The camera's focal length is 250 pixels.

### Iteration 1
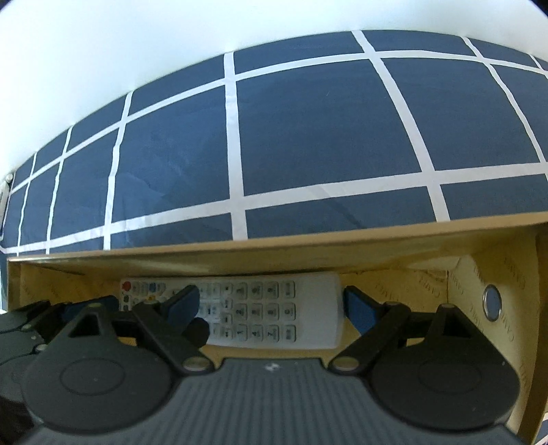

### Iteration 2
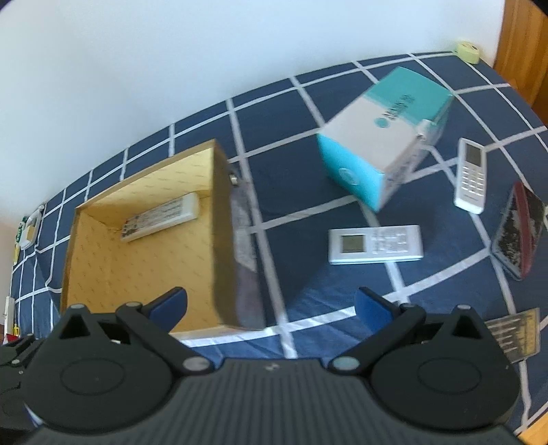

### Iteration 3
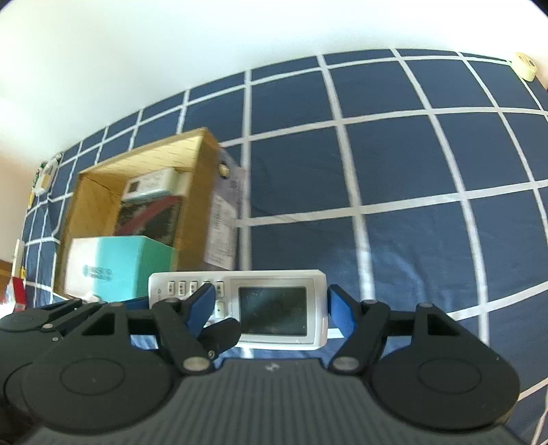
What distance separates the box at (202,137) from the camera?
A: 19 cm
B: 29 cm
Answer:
B
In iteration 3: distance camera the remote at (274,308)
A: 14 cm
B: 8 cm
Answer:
A
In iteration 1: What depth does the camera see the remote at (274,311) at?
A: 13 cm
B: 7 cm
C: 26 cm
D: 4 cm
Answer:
A
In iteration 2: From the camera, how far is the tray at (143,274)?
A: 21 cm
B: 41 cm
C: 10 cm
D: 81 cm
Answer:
B
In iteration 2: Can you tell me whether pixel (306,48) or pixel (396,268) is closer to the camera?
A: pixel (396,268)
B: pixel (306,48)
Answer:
A
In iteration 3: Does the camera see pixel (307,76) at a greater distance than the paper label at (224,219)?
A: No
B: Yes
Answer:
B
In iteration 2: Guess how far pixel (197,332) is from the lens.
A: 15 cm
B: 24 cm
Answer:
B
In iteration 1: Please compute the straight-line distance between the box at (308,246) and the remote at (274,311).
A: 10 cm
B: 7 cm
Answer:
B
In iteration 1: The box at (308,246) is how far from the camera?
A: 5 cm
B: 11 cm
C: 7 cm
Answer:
C
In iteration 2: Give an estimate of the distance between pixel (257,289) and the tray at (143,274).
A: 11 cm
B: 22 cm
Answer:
B
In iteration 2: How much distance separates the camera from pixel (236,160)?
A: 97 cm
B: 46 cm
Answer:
B
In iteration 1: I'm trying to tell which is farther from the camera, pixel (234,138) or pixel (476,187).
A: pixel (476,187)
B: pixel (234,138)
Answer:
B
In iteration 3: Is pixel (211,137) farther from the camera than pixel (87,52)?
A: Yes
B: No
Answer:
B
